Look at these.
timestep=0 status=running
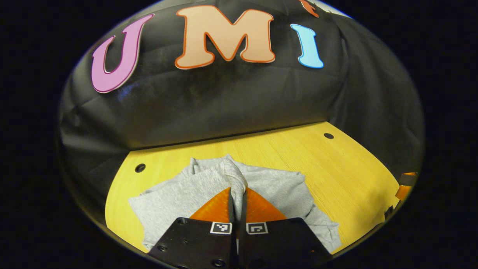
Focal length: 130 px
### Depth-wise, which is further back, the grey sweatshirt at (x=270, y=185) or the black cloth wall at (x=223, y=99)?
The black cloth wall.

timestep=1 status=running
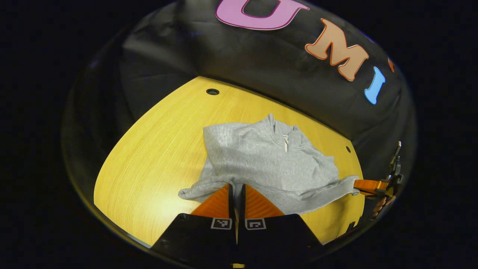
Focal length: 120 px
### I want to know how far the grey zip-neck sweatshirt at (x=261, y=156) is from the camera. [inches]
10.6 in.

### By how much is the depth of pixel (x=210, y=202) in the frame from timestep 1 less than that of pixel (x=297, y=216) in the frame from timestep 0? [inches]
3.4 in.

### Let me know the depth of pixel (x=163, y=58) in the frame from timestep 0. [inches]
9.9 in.

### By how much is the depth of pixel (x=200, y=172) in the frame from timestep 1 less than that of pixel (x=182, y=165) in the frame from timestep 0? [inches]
5.4 in.

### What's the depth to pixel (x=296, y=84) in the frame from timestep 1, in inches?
15.8 in.

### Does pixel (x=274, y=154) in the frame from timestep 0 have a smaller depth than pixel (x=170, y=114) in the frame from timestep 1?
No.

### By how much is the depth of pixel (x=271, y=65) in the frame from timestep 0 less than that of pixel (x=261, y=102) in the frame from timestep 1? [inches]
4.1 in.

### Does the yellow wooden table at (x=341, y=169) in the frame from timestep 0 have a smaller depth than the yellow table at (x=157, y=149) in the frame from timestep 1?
No.

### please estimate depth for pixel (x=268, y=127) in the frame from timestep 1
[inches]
13.4 in.

